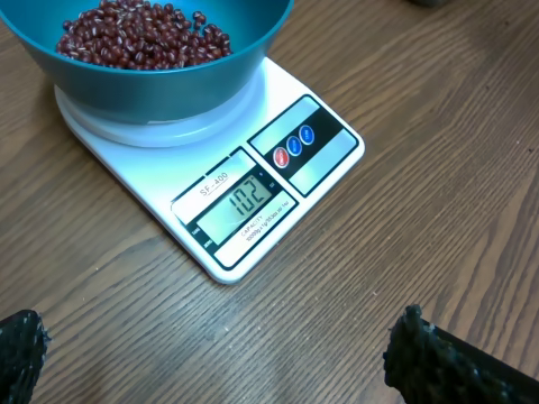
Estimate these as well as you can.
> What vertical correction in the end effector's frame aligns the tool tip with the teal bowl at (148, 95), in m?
up 0.040 m
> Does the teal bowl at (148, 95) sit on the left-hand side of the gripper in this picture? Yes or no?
yes
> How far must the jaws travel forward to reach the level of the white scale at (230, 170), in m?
0.155 m
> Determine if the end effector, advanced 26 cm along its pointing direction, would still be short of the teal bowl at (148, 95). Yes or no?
no
